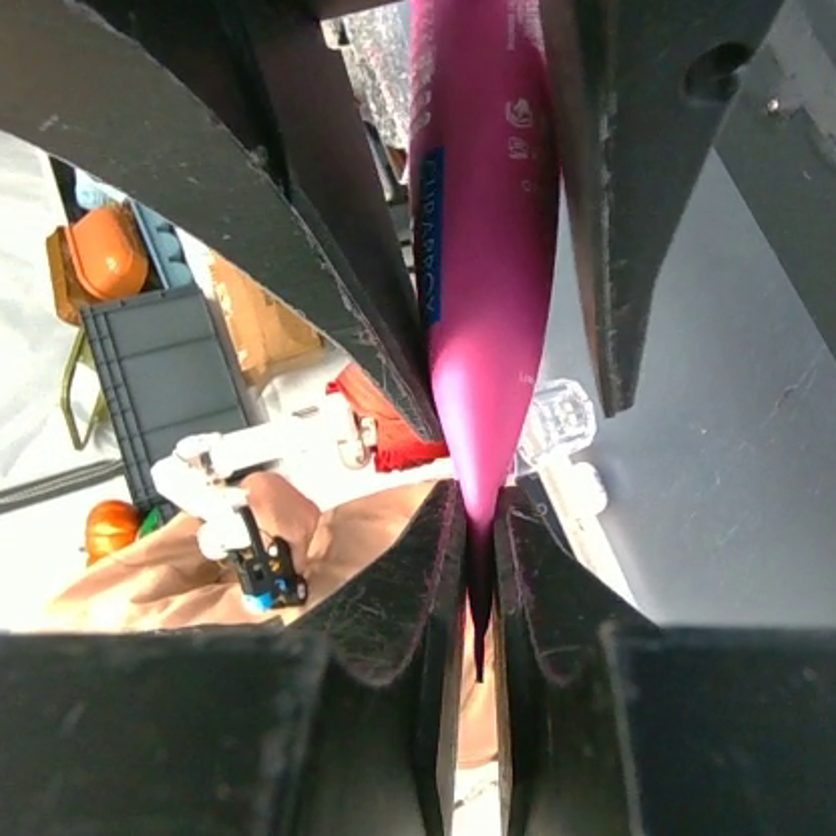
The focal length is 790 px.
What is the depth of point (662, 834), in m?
0.03
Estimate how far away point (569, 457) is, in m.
0.78
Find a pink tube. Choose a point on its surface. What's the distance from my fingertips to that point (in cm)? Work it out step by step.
Where the fingertips would meet: pixel (478, 499), depth ≈ 14.9 cm
Pink tube: pixel (483, 149), depth ≈ 12.8 cm
Forward = object depth - fingertip depth = 12.8 - 14.9 = -2.1 cm
Right of the fingertips ≈ 0.1 cm
Down from the fingertips ≈ -5.9 cm
Total distance = √(forward² + right² + down²) = √((-2.1)² + 0.1² + (-5.9)²) = 6.3 cm
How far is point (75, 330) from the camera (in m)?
2.72
